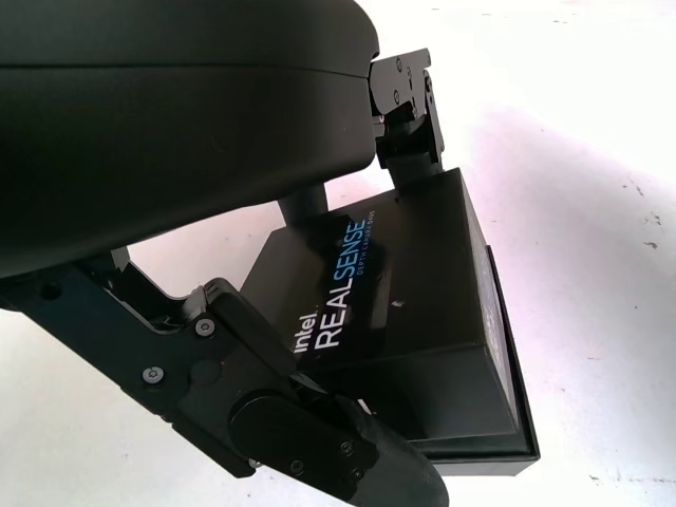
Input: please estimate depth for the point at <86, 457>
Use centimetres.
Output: 17.7 cm
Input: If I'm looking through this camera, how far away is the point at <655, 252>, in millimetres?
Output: 216 mm
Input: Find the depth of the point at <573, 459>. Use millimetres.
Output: 170 mm
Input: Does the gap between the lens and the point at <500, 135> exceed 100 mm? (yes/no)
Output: yes
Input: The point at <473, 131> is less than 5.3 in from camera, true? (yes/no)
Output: no
